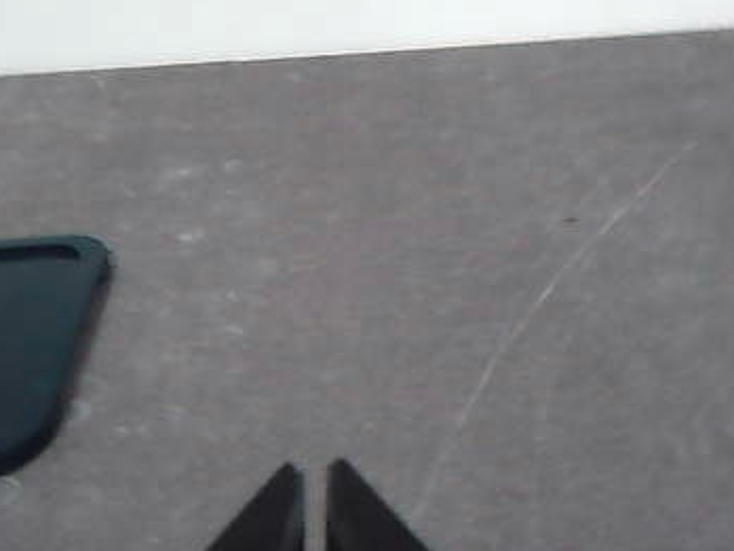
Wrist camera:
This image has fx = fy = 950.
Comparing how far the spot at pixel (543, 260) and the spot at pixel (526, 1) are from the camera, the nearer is the spot at pixel (543, 260).
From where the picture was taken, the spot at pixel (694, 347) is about 14.8 inches away.
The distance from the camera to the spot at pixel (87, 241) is 17.7 inches.
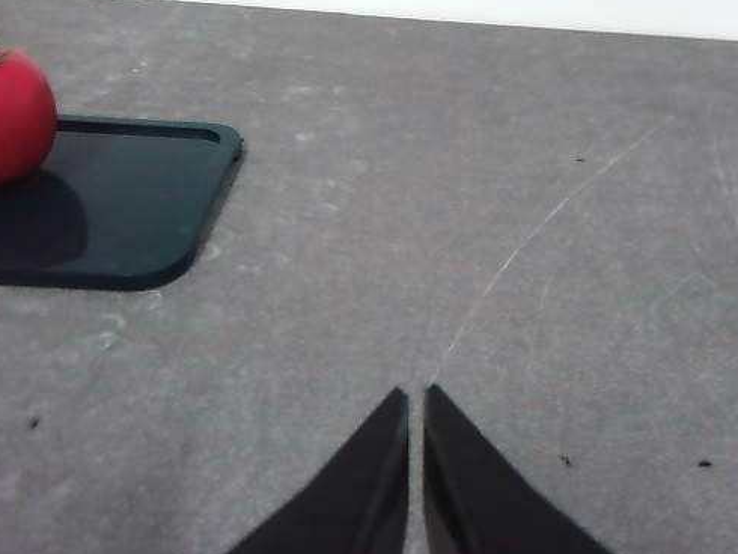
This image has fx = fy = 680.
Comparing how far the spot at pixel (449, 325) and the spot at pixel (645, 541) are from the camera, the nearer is the spot at pixel (645, 541).
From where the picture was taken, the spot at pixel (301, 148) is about 17.6 inches away.
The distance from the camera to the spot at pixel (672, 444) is 10.2 inches.
